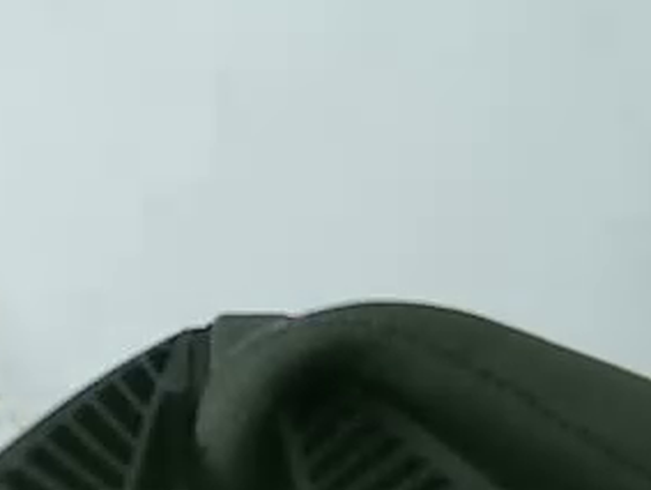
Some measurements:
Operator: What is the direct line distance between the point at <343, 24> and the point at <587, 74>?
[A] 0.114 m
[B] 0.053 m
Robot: A
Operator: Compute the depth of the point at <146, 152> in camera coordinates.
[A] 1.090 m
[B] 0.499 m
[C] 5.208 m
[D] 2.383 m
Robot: B
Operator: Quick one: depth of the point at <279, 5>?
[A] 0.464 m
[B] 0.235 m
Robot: A
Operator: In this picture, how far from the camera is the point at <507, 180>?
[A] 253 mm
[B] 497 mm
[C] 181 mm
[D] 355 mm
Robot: B
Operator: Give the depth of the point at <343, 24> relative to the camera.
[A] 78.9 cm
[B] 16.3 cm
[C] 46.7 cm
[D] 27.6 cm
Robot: C
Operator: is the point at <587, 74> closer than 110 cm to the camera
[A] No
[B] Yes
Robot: B
